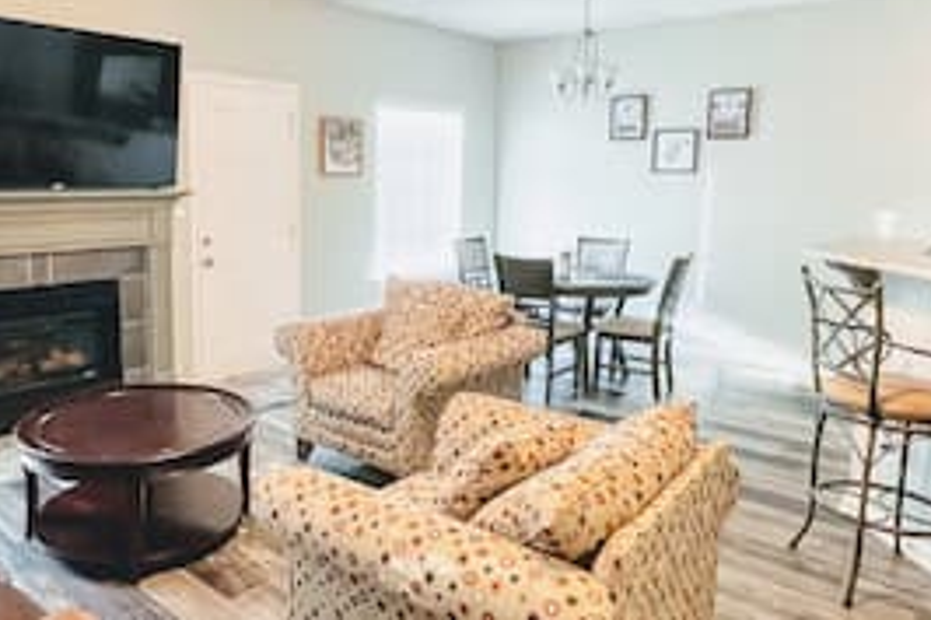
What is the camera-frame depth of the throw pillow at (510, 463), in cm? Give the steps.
Edge pixels: (442, 508), (588, 420)
Actual size parallel to the image plane ≈ 40.1 cm
Size in the image = sqrt((588 - 442)^2 + (508 - 420)^2) = 170 px
Focal length ≈ 790 px
Distance = focal length * actual size / size in the image = 790 * 40.1 / 170 = 186.3 cm
